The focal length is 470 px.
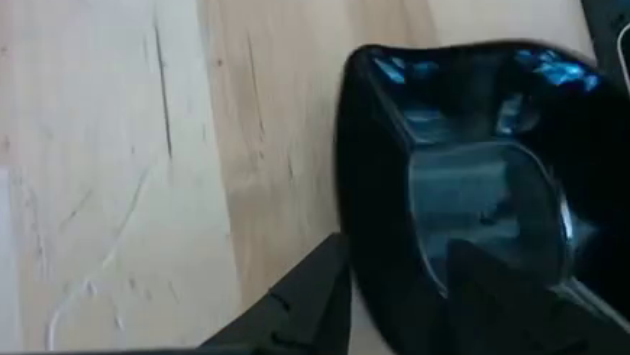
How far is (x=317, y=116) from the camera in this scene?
132 mm

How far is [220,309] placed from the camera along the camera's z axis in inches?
4.59

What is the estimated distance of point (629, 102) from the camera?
14.6 cm

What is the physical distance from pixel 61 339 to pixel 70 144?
0.04 metres

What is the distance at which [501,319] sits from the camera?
0.237ft

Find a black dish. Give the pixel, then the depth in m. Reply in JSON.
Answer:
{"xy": [510, 223], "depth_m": 0.127}

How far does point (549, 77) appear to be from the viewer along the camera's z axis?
0.409 ft

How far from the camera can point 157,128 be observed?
0.12 m

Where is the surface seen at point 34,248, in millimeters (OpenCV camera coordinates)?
(-61, 16, 109)

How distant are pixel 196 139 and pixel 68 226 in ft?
0.11

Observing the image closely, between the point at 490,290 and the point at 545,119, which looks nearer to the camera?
the point at 490,290

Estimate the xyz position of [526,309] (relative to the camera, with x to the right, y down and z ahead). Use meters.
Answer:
(0.032, 0.020, 0.069)

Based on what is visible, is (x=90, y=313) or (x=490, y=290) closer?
(x=490, y=290)

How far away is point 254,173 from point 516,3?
111 millimetres

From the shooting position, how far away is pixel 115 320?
4.35 inches

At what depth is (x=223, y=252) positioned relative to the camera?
119mm

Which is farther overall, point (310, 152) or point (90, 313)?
point (310, 152)

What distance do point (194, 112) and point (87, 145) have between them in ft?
0.09
